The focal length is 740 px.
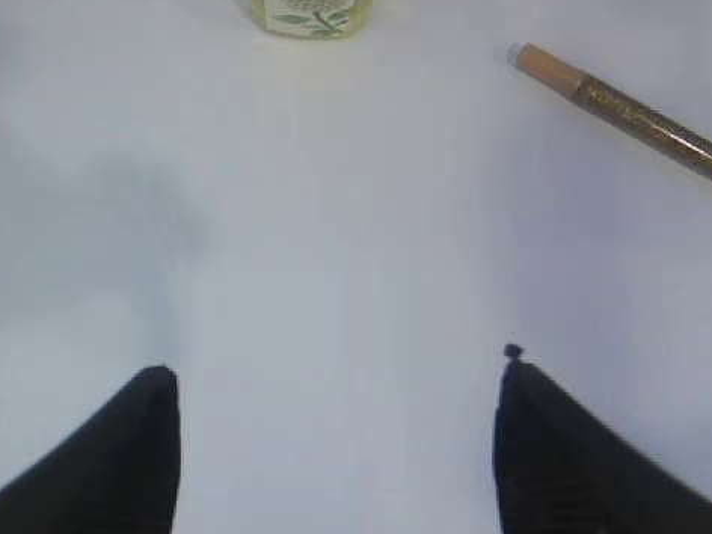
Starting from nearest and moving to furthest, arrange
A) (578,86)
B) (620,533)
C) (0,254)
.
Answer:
(620,533) → (0,254) → (578,86)

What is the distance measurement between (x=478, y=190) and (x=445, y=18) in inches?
3.51

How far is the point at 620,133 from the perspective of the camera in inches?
14.84

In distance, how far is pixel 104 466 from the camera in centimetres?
8.7

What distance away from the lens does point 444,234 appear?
0.362m

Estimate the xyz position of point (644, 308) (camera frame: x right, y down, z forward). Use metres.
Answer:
(0.140, 0.020, 0.371)

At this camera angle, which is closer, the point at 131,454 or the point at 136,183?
the point at 131,454

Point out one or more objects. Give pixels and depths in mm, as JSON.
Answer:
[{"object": "gold glue pen", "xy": [632, 116], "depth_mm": 366}]

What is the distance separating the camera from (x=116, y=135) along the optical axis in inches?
13.66

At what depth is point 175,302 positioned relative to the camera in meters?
0.344

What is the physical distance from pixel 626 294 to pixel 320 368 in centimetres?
15.4

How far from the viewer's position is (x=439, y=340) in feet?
1.174

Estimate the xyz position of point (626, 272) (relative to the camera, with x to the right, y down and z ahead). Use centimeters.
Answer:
(13.2, 0.2, 37.2)

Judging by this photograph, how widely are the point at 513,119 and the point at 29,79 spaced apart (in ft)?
0.774

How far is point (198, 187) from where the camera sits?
349 mm

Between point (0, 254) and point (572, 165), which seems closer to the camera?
point (0, 254)

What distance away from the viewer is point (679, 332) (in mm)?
372

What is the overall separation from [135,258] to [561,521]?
0.924ft
